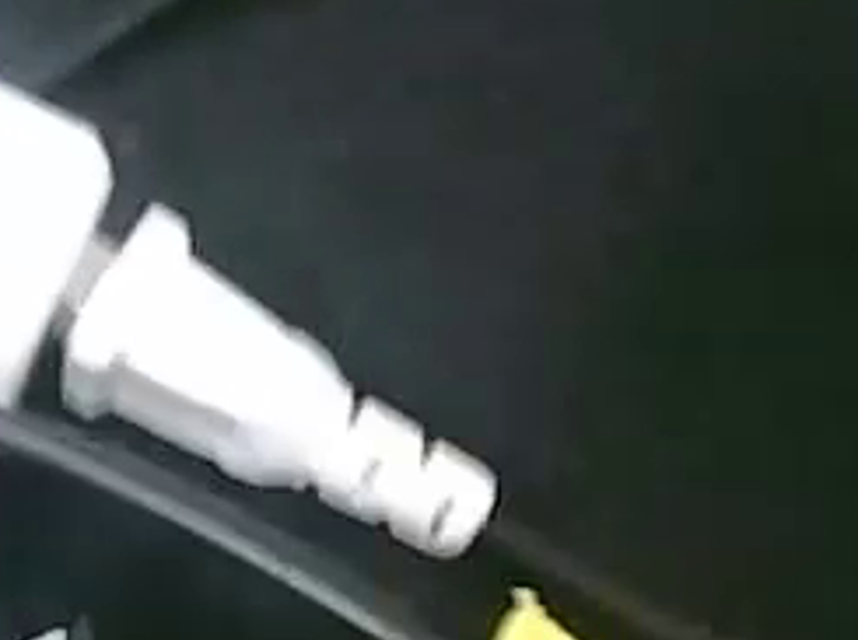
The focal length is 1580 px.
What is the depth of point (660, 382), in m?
0.16
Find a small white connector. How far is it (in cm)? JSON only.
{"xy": [173, 351], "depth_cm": 13.9}
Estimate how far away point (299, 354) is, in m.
0.14
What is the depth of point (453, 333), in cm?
16.0
